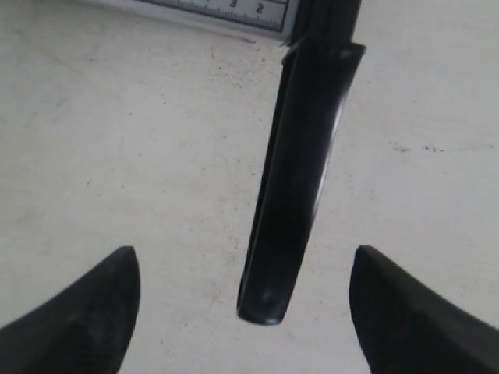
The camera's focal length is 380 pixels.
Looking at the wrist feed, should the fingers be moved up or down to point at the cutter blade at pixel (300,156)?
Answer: up
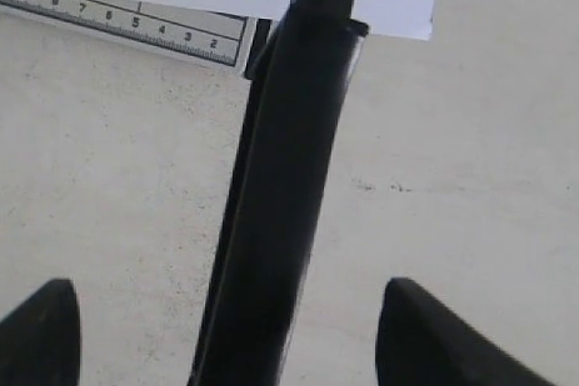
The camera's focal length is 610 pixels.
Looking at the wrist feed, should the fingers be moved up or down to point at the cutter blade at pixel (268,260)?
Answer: up
